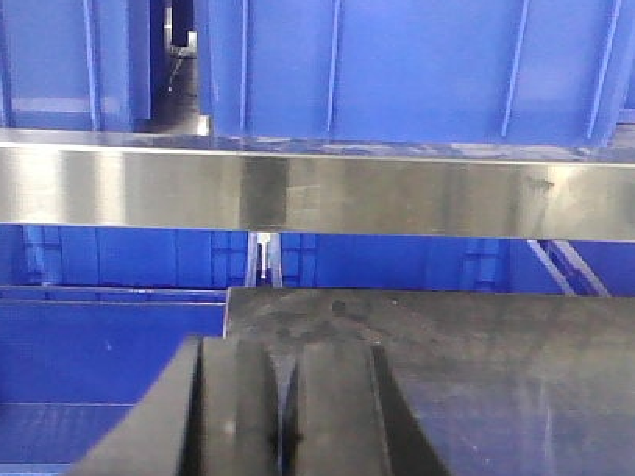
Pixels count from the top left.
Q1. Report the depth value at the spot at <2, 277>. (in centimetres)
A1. Approx. 120.0 centimeters.

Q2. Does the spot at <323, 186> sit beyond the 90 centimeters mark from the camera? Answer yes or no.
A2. No.

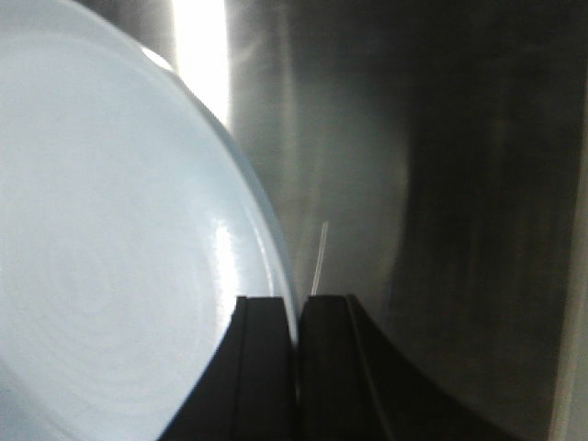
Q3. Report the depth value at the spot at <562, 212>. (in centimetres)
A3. Approx. 18.8 centimeters.

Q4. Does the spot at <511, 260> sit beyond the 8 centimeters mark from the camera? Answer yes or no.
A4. Yes.

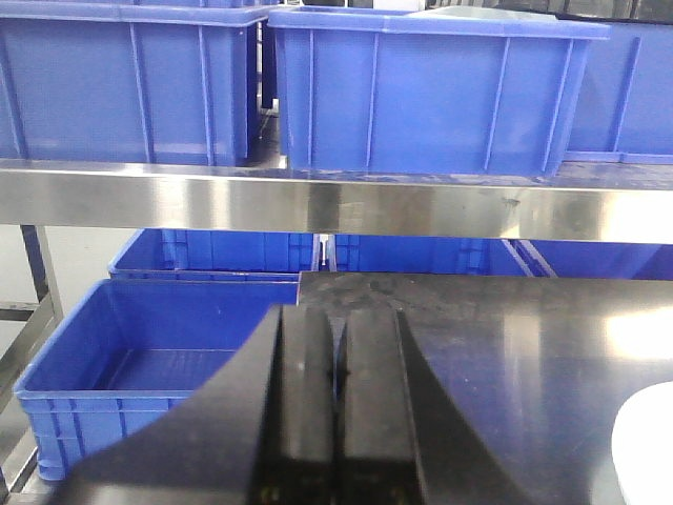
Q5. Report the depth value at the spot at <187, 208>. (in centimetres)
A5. Approx. 53.4 centimeters.

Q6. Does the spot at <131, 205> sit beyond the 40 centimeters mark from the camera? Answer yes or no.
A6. Yes.

